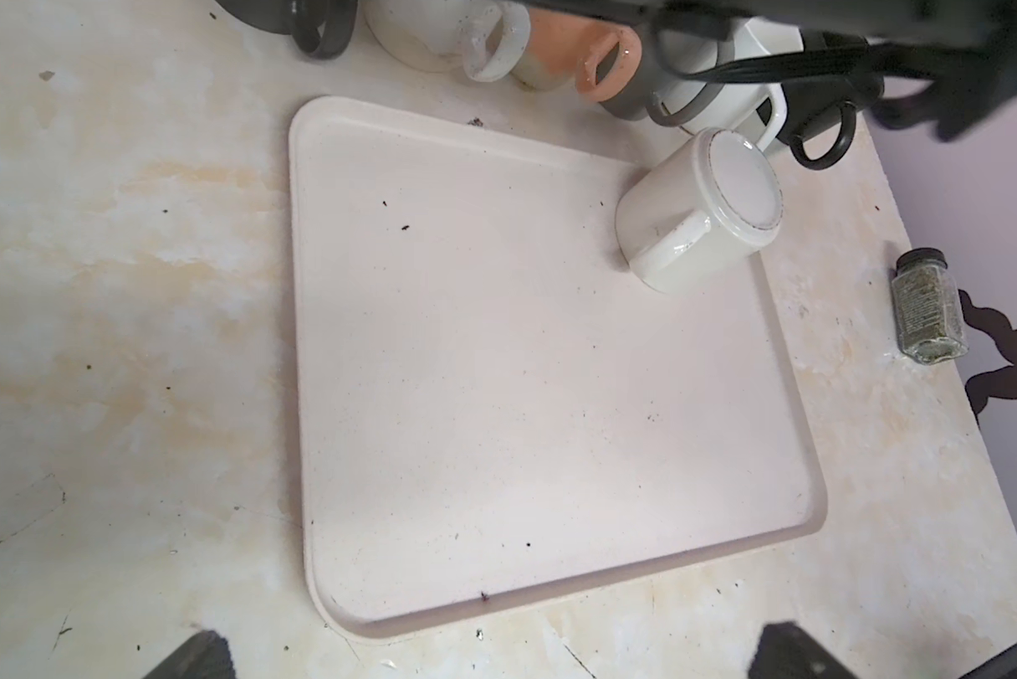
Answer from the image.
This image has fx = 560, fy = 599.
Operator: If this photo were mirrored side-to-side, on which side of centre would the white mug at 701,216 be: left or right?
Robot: left
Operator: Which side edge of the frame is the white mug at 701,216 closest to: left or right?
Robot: right
